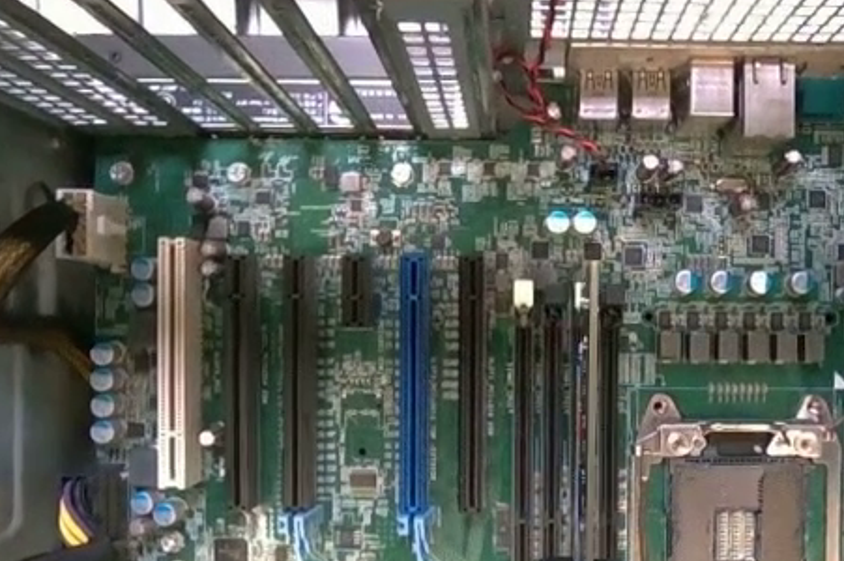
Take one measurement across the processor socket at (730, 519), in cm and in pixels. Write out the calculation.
Real size ≈ 7.8 cm
Opposite edges: (627, 518), (841, 521)
Size in pixels = √((841 - 627)² + (521 - 518)²) = 214 px
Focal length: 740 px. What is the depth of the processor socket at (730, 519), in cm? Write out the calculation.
Distance = focal length × real size / size in pixels = 740 × 7.8 / 214 = 27.0 cm
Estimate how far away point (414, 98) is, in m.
0.22
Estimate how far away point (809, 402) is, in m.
0.27
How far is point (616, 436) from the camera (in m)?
0.26
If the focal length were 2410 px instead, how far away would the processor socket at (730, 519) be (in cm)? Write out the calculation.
Distance = focal length × real size / size in pixels = 2410 × 7.8 / 214 = 87.8 cm
